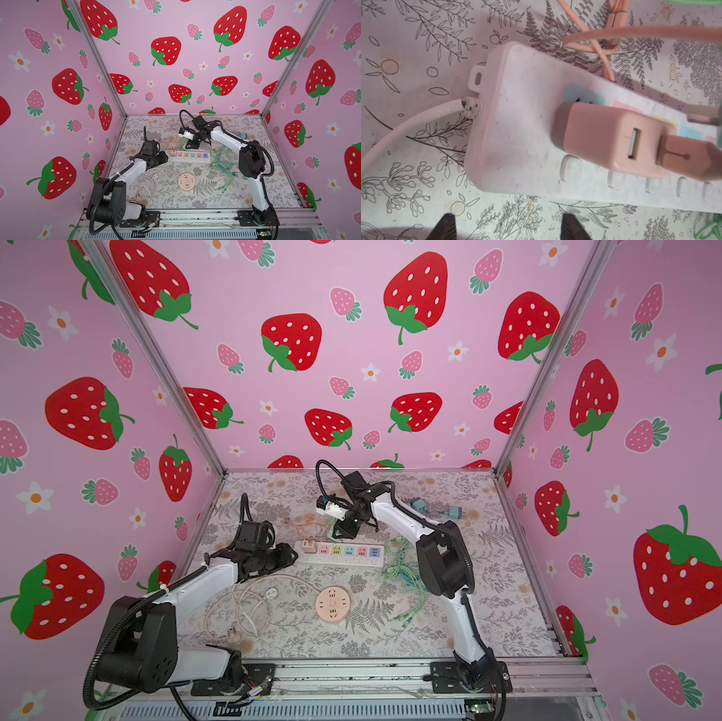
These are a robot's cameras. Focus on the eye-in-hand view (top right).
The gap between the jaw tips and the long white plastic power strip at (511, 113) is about 5 centimetres.
